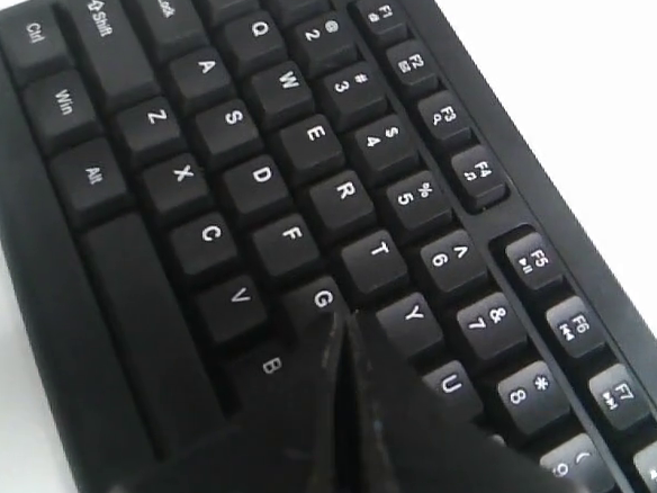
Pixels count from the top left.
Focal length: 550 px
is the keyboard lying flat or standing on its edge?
It's lying flat with the keys facing up.
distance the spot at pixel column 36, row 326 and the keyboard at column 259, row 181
67 millimetres
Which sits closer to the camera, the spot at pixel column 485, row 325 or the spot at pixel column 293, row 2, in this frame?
the spot at pixel column 485, row 325
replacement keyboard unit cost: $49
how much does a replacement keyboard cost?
A replacement keyboard costs $49.
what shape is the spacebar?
long thin rectangle
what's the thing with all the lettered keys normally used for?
It's used for typing text and commands into a computer.
